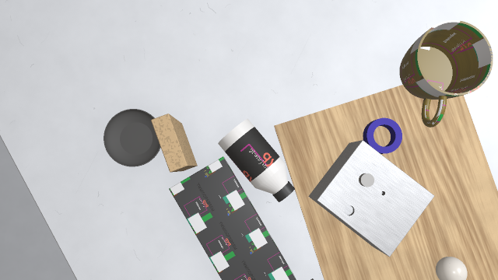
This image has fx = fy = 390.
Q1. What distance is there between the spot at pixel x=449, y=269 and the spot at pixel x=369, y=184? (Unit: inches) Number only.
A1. 7

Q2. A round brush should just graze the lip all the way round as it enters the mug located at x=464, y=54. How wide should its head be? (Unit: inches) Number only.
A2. 4

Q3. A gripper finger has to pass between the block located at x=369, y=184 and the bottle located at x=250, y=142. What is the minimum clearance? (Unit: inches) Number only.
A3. 1

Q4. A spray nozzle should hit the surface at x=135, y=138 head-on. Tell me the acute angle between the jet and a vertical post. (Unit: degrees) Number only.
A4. 0

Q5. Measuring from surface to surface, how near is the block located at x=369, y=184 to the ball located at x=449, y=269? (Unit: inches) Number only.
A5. 3

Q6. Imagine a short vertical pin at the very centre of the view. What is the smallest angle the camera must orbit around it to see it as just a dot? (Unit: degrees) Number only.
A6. 4

